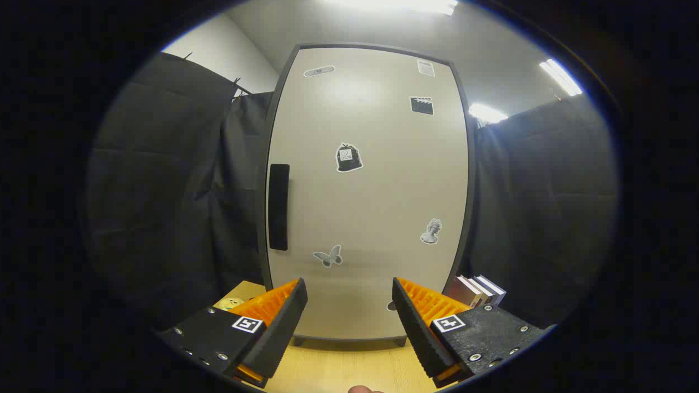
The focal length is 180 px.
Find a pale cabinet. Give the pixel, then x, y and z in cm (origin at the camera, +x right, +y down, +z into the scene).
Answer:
[371, 191], at (3.4, -0.9, 28.4)

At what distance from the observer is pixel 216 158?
0.940 m

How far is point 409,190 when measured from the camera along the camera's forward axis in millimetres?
284

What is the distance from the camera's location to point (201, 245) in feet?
2.472

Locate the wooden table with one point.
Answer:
(348, 369)

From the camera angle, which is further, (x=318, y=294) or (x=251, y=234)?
(x=251, y=234)

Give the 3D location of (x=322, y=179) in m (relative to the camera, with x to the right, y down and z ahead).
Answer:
(-0.042, -0.030, 0.282)

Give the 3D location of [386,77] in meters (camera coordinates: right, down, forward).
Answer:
(0.068, -0.261, 0.271)

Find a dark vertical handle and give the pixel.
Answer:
[278,207]

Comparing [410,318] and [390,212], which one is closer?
[410,318]

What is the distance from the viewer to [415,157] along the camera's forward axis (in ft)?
0.921

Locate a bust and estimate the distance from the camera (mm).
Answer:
(431,232), 289 mm

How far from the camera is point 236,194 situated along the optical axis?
938mm

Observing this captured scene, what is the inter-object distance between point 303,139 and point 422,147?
197 mm

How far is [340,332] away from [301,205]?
1.131 ft

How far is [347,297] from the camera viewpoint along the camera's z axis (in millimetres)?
295

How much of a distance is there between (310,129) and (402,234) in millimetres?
251

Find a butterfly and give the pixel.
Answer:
(328, 258)

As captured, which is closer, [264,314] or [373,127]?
[264,314]

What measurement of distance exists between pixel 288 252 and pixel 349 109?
0.298 metres

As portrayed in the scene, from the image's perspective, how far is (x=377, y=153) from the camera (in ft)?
0.921

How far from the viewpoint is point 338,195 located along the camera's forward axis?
0.931 feet
